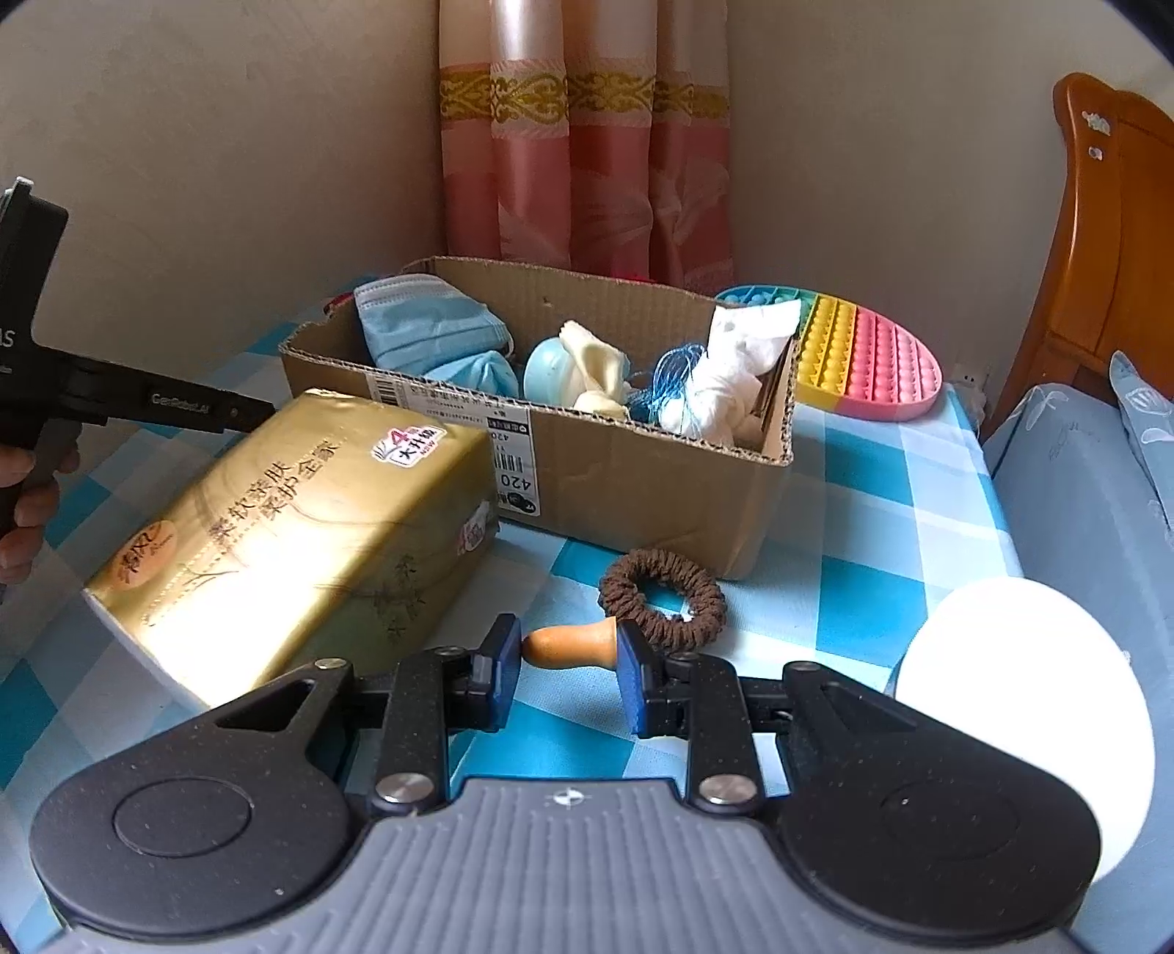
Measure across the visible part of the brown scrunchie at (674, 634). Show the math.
Real size ≈ 4.8 cm
Opposite edges: (614, 562), (717, 635)
Size in the image = √((717 - 614)² + (635 - 562)²) = 126 px
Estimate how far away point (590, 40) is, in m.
0.408
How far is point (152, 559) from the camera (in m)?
0.140
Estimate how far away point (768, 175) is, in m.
0.840
